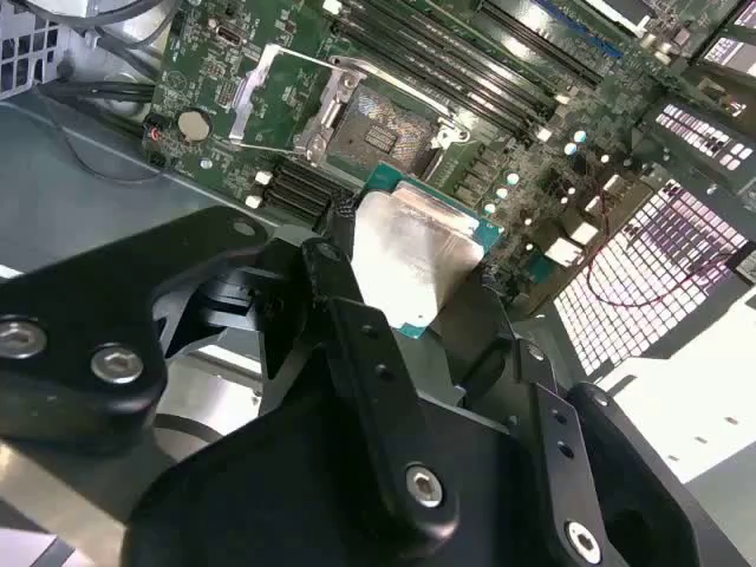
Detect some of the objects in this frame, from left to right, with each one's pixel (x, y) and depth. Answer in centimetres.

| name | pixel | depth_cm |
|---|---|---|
| black cable | [57, 88] | 29.9 |
| black cable | [108, 44] | 29.7 |
| black cable | [124, 126] | 32.6 |
| black cable | [138, 98] | 31.0 |
| black cable | [141, 44] | 29.2 |
| black cable | [193, 428] | 37.7 |
| green motherboard | [517, 112] | 29.9 |

